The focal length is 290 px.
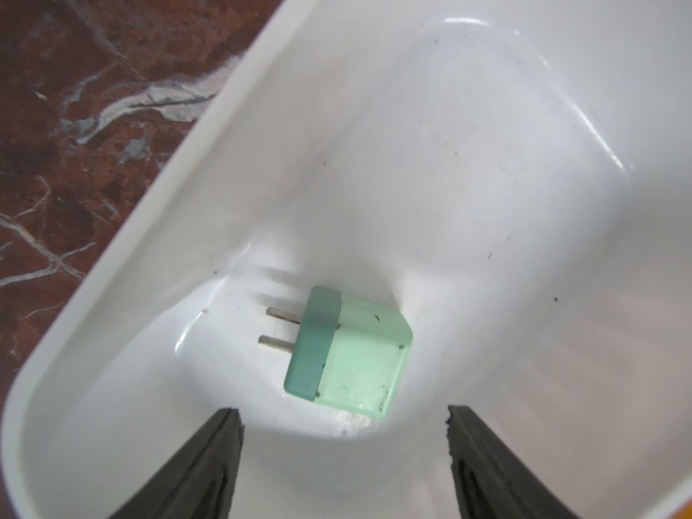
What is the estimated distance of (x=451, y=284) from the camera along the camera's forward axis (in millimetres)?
139

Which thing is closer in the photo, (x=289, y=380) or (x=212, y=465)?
(x=212, y=465)

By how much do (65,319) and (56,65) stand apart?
12.1cm

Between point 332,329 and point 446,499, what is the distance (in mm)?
91

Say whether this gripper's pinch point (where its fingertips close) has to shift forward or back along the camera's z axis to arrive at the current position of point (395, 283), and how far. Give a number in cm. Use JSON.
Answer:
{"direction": "forward", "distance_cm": 4.3}

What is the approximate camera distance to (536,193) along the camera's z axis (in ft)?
0.43

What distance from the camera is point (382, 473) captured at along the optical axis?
0.502 ft

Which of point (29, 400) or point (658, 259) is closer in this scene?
point (29, 400)

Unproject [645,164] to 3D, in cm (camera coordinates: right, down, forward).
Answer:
(12.2, -3.6, 11.9)

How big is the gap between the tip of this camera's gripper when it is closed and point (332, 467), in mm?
79

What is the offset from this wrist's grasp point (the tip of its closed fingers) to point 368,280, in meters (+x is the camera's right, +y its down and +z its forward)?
(0.012, -0.041, 0.043)

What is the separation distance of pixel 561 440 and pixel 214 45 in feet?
0.68

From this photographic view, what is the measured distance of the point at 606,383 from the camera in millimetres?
111

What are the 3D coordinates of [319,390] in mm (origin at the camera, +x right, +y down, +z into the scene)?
(-11, 50, 118)

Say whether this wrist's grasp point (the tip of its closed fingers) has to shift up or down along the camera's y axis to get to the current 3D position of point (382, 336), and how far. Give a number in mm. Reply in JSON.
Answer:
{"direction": "up", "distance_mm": 21}

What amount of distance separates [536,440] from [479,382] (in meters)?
0.03

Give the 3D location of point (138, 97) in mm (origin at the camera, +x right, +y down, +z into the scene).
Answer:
(-93, -68, 129)

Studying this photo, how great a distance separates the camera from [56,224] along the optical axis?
138 mm

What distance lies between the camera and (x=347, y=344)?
0.12 metres

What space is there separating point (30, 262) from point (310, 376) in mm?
148

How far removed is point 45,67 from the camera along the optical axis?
0.417 ft

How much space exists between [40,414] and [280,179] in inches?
4.18

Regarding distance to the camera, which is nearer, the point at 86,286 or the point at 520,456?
the point at 86,286

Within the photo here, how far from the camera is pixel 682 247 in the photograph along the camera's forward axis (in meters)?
0.11

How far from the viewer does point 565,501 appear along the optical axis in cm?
9.8
